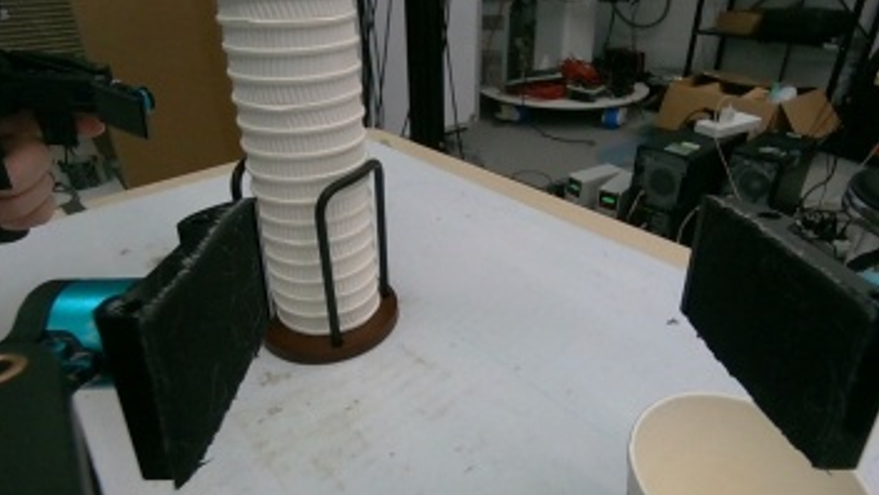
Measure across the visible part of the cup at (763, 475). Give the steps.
Actual span ≈ 7.9 cm
Edges: (628, 475), (855, 475)
Span in the image = 855 - 628 = 227 px
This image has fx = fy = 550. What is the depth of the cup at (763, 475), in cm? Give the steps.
Distance = focal length · actual span / span in the image = 550 · 7.9 / 227 = 19.1 cm
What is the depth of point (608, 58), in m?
3.288
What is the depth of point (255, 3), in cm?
28.0
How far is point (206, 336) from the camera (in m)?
0.077
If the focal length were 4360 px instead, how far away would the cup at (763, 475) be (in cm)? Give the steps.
Distance = focal length · actual span / span in the image = 4360 · 7.9 / 227 = 151.7 cm
